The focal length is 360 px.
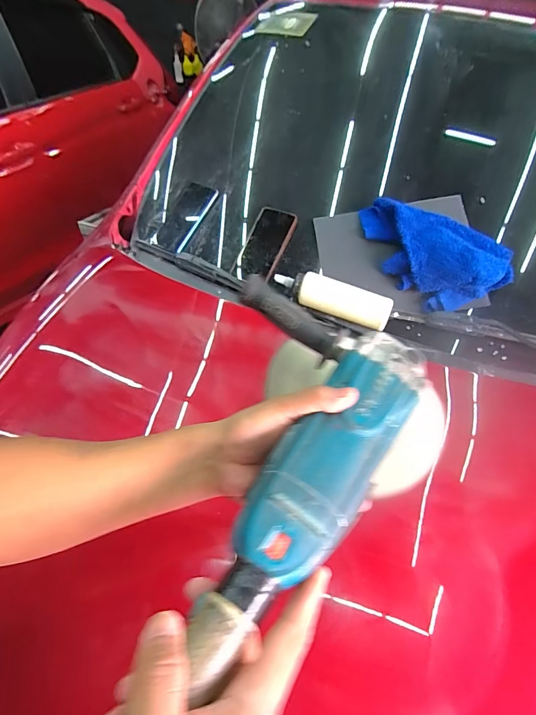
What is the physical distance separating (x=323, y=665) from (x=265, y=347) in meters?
0.409

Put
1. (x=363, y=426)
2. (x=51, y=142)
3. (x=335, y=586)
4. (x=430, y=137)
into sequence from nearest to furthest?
(x=363, y=426) → (x=335, y=586) → (x=430, y=137) → (x=51, y=142)

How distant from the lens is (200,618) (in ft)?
0.603

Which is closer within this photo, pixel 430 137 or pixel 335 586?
pixel 335 586

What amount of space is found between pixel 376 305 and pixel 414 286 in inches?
4.01

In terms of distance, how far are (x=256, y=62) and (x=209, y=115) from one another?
20.5cm

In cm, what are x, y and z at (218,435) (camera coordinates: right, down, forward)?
(-4.1, 6.8, 29.8)

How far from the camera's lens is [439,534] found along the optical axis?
36.6cm

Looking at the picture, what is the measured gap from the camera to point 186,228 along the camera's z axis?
0.782 m

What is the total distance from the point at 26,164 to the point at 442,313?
2584 millimetres

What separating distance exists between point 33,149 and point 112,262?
2.129 m

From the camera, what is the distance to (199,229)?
780mm

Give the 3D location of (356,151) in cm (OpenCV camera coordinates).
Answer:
(22.1, -49.2, 92.7)

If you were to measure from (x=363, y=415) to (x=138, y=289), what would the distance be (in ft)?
1.683

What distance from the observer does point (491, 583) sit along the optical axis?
33.4cm

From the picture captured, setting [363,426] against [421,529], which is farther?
[421,529]

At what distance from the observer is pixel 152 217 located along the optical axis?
32.88 inches

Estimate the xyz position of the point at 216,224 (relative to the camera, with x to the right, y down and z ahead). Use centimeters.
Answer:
(-10.0, -26.1, 77.5)

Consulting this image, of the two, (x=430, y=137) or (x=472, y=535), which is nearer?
(x=472, y=535)

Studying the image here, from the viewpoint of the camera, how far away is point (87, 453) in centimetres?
30.5

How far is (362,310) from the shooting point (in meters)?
0.589

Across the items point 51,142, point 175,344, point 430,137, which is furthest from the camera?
point 51,142

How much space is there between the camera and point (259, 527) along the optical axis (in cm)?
21.4
